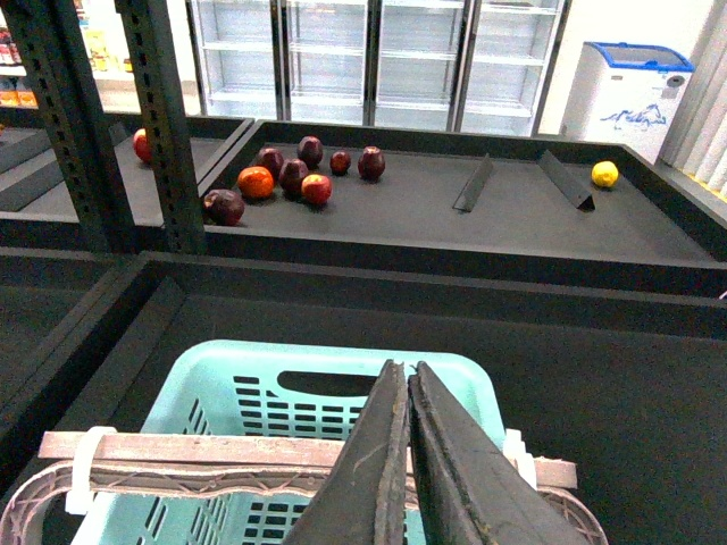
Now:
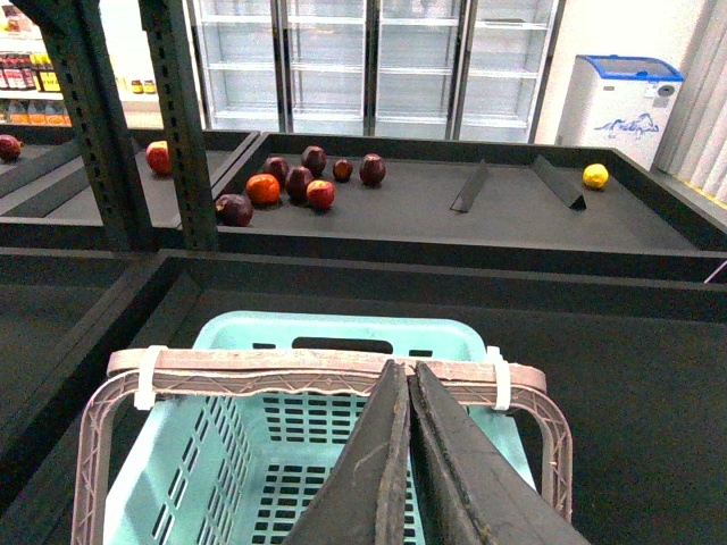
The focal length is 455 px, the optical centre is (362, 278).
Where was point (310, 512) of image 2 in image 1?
on the gripper
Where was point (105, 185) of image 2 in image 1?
[80, 182]
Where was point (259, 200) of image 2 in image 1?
[251, 194]
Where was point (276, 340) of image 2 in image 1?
[260, 373]
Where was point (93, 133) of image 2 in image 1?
[66, 125]
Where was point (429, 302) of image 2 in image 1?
[429, 314]
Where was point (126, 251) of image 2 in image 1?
[105, 252]
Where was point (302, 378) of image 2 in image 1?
[278, 476]
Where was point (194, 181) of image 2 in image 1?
[178, 179]
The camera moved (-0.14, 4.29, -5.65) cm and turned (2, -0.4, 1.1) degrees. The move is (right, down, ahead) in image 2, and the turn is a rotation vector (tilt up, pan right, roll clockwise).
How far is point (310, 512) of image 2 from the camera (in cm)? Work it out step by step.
Match in image 1: it moves with the camera, so can't triangulate
Depth ≈ 6.0 cm
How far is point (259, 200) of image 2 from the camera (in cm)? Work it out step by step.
Match in image 1: (251, 194)
Lens distortion: small
Corrected for the turn = (251, 194) rotated by (-2, 0.4, -1.1) degrees = (254, 213)
Shift in y = 213 - 200 = 13 px
Pixels from centre = 213 - 278 = -65 px
Depth = (focal length × move down - pixels from centre × move ahead) / shift = (455 × 4.29 - (-65) × (-5.65)) / 13 = (1951.95 - 367.25) / 13 = 1584.7 / 13 = 121.9 cm
